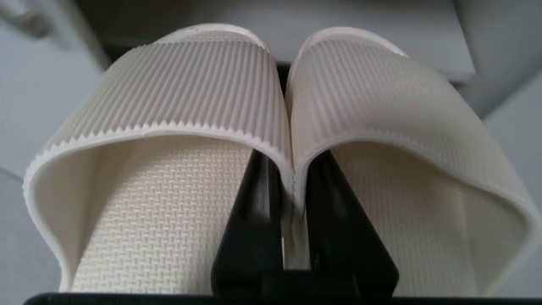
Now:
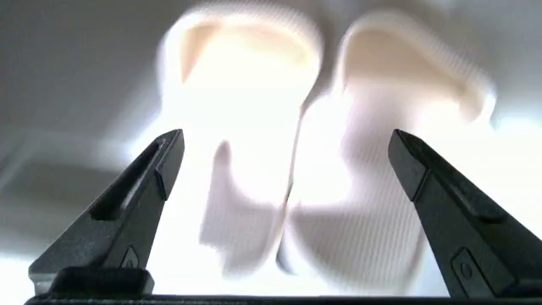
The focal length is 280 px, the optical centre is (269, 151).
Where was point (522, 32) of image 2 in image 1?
out of view
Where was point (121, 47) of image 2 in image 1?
out of view
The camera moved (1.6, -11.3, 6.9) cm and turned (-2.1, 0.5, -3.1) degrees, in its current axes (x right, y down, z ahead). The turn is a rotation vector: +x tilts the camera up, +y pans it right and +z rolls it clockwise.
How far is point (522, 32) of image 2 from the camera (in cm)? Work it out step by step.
In image 1: out of view, so can't triangulate
Estimated depth ≈ 18.2 cm
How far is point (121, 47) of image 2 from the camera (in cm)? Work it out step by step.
In image 1: out of view, so can't triangulate
Estimated depth ≈ 20.5 cm
